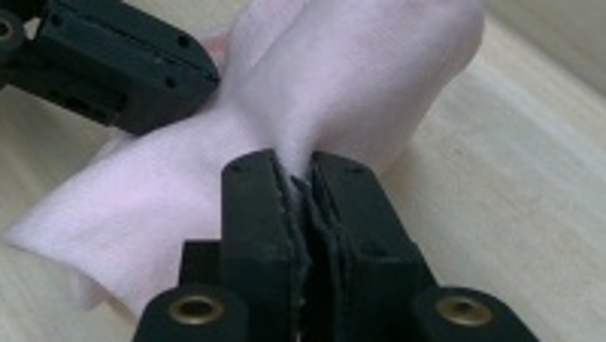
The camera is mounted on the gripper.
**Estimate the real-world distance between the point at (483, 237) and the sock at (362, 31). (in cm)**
Approximately 8.1 centimeters

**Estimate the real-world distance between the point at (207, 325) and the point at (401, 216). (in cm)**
Approximately 10.4 centimeters

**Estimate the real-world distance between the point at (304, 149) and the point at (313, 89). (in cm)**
Approximately 0.9 centimeters

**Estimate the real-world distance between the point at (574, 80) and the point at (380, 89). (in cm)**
Approximately 9.6 centimeters

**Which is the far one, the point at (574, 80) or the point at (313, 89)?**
The point at (574, 80)

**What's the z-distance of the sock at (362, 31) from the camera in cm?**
Approximately 9.3 centimeters

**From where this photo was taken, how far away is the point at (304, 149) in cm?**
Approximately 9.4 centimeters

